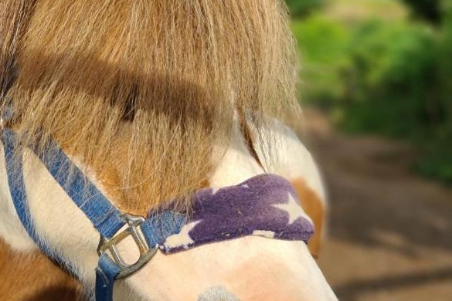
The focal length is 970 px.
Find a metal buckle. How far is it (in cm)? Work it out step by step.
Position in the image: (120, 236)
Opposite edges: (122, 278), (132, 216)
Size in the image = √((132 - 122)² + (278 - 216)²) = 63 px
Physical size ≈ 5.0 cm
Depth = focal length × physical size / size in the image = 970 × 5.0 / 63 = 77.0 cm
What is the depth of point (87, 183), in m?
0.779
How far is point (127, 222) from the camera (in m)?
0.772
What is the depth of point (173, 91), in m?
0.763
